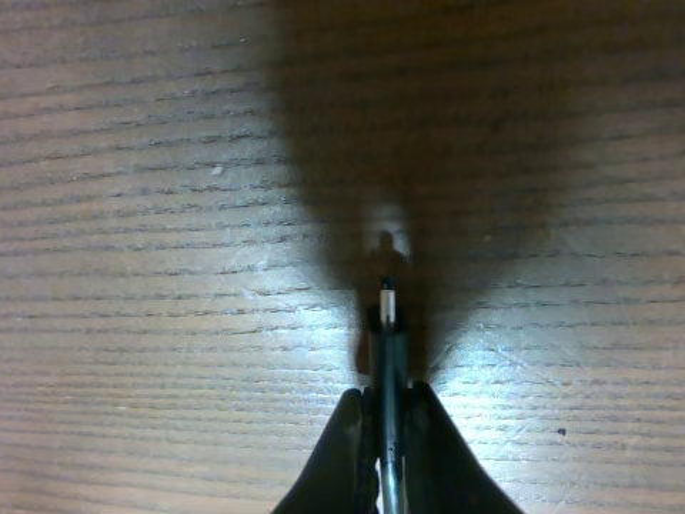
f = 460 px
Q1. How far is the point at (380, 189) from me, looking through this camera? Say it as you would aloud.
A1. three inches

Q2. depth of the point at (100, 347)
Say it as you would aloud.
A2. four inches

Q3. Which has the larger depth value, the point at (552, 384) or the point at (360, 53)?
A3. the point at (552, 384)

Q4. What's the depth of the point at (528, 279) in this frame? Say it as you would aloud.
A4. three inches

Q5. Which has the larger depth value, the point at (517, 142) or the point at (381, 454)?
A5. the point at (381, 454)

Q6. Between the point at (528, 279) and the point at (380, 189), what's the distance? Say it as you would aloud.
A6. one inch

